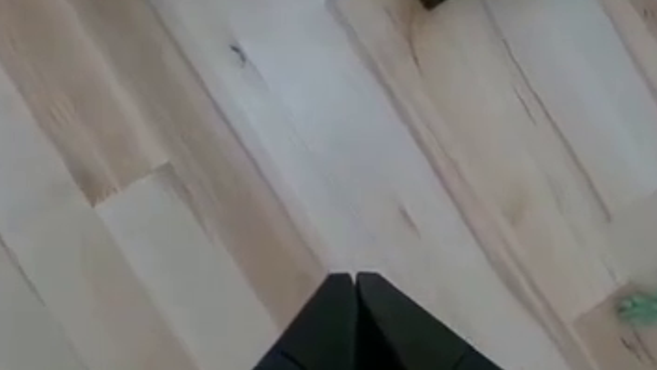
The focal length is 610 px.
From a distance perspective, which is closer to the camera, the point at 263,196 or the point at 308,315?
the point at 308,315

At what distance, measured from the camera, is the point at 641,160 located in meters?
0.34

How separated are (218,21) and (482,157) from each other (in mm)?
157

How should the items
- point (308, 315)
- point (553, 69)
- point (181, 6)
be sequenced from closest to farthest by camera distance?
1. point (308, 315)
2. point (181, 6)
3. point (553, 69)

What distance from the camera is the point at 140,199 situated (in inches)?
11.57

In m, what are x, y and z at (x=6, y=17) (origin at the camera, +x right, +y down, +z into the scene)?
(-0.160, -0.083, 0.290)

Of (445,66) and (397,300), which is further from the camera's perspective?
(445,66)

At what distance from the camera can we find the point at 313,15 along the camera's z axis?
31.7 cm

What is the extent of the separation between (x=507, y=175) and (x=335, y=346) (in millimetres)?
273

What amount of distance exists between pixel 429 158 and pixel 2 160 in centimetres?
21.5

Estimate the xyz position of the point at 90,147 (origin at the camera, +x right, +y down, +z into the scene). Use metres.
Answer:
(-0.118, -0.018, 0.292)

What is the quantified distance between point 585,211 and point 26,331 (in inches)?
11.68

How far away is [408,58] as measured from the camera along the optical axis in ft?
1.06

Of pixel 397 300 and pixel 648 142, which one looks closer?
pixel 397 300

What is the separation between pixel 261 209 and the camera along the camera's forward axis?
0.30m

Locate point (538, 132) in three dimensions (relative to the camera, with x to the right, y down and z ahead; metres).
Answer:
(0.114, -0.028, 0.334)

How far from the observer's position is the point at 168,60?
0.991 feet

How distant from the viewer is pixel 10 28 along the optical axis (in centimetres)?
28.9

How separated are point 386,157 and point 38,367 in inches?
7.97

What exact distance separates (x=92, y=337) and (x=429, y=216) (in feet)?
0.59

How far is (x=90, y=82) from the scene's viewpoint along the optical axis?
0.29m

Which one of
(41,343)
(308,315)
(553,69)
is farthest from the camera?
(553,69)

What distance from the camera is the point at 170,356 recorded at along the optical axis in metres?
0.29
